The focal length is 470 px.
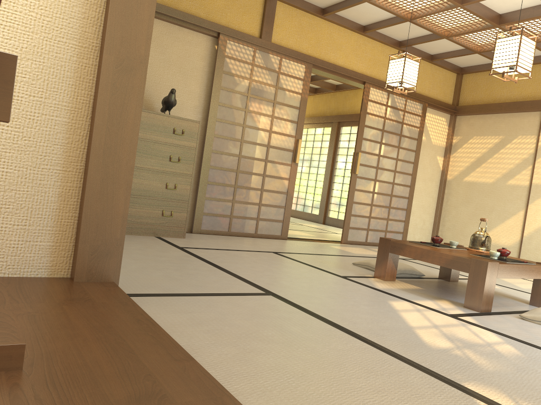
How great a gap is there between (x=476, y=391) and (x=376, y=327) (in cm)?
72

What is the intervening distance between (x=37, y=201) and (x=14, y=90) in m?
0.45

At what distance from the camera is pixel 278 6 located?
570 cm

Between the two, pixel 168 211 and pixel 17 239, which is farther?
pixel 168 211

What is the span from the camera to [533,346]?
250cm

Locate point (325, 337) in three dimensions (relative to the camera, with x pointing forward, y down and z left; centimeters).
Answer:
(213, 61, -25)

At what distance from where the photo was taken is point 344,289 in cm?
330

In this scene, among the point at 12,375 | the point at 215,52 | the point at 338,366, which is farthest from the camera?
the point at 215,52

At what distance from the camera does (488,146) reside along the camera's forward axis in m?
7.15

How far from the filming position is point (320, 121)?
10.5 metres

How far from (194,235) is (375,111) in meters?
3.23

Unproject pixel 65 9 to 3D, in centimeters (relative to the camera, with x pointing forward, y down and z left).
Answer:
(191, -79, 83)

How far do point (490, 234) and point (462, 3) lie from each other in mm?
3461

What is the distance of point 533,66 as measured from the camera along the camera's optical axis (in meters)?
6.66

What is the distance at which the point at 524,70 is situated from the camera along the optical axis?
383 cm

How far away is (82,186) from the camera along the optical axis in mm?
2008

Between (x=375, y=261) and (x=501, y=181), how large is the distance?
3597 millimetres

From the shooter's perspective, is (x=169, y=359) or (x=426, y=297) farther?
(x=426, y=297)

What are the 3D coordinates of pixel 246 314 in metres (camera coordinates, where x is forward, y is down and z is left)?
(2.32, 0.56, 0.12)

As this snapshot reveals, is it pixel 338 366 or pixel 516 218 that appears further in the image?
pixel 516 218

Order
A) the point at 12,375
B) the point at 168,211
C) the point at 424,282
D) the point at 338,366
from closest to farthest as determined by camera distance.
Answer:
1. the point at 12,375
2. the point at 338,366
3. the point at 424,282
4. the point at 168,211

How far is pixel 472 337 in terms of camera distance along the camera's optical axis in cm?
249

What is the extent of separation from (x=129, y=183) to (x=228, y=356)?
2.83ft
